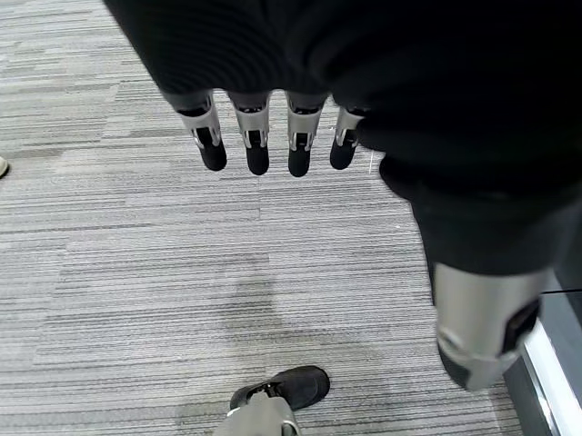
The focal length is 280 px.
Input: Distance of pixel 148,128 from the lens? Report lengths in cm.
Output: That's 86.4 centimeters.
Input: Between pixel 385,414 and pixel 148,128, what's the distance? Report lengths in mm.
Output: roughly 958 millimeters
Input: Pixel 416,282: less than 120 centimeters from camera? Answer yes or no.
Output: Yes.
